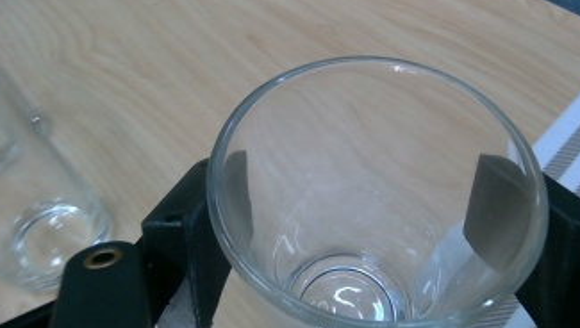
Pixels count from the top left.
The camera sees point (15, 90) at a depth of 30.7 cm.
As far as I can tell, point (124, 109) is 28.9 cm from the camera.
The distance from point (482, 11) to point (15, 90) is 40.0 cm.
Of point (84, 36) and point (66, 179), the one sitting further away is point (84, 36).
The real-world distance between point (84, 36) and point (66, 179) is approximately 15.3 cm.
The 3D distance between point (140, 209) and point (124, 109) comes to 8.9 cm.
